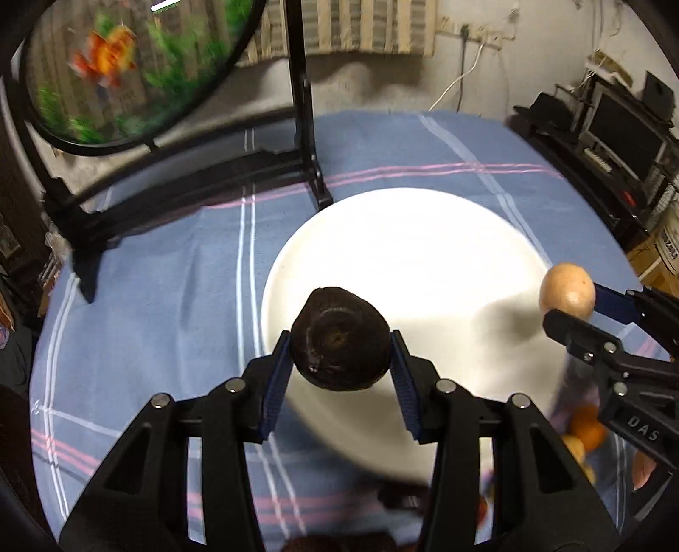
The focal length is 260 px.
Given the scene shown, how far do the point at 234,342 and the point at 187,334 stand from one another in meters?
0.045

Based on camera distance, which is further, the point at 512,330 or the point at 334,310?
the point at 512,330

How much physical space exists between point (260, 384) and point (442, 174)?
317mm

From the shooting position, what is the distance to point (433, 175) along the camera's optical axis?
0.983 feet

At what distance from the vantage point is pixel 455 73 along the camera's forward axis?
2.371 ft

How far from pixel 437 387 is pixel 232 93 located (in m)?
0.954

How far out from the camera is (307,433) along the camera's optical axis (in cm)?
15.5

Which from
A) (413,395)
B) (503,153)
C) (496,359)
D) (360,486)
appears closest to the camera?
(413,395)

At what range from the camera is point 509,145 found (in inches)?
14.07

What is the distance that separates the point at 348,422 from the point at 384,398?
0.032 metres

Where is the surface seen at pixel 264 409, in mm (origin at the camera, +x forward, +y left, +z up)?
(69, 23, -43)

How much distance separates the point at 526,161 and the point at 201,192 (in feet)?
1.603

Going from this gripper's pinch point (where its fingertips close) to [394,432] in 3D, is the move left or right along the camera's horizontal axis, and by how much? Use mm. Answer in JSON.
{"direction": "right", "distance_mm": 38}

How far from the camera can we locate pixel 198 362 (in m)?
0.180

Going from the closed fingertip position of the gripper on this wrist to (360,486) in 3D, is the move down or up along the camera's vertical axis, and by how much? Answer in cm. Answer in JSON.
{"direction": "down", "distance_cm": 11.2}

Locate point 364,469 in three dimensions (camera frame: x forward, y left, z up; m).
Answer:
(0.139, -0.017, -0.136)

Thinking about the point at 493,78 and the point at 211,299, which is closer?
the point at 211,299

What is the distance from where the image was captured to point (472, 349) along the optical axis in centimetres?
18.4

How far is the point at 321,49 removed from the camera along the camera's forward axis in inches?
22.25

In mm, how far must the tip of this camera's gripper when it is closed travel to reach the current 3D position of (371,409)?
71

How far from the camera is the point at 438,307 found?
0.208 metres

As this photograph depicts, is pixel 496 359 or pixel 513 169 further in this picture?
pixel 513 169

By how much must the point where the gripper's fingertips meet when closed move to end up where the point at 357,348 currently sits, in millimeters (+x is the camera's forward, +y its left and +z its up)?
(-26, -8, 2)

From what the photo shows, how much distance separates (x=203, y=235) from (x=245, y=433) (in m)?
0.257

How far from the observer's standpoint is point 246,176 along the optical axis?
276mm

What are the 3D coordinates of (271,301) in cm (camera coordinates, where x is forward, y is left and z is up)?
(18.5, 4.9, -2.3)

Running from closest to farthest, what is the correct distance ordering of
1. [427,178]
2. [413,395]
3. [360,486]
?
[413,395] < [360,486] < [427,178]
